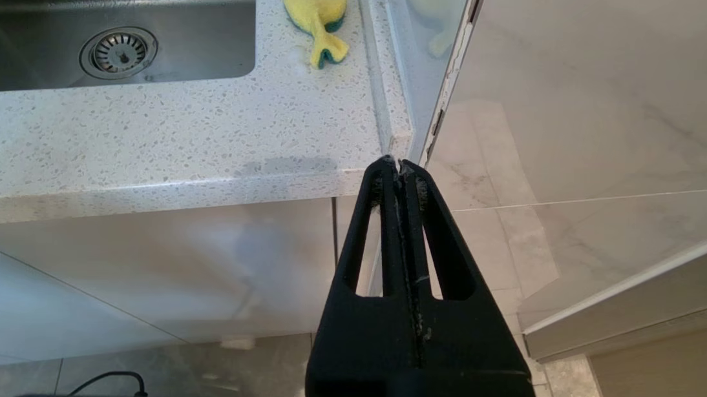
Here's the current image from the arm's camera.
(1) What distance is the spot at column 591, row 43 from the camera at? Use a full sentence.
Solution: From where the picture was taken, the spot at column 591, row 43 is about 7.4 inches away.
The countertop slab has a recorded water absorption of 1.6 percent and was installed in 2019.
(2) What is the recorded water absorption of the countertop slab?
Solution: 1.6 percent.
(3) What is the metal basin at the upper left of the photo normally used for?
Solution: Washing dishes and food.
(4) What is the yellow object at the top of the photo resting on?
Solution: The speckled white countertop.
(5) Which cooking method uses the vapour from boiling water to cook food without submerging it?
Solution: Steaming.
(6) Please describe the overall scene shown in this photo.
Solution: The photo looks down on a speckled white countertop with a stainless steel sink at the upper left and a yellow and green item beside it. Pale, smooth panels are below the counter, and marble-patterned tiles are on the right. A black gripper with its fingers together extends up from the bottom of the view.
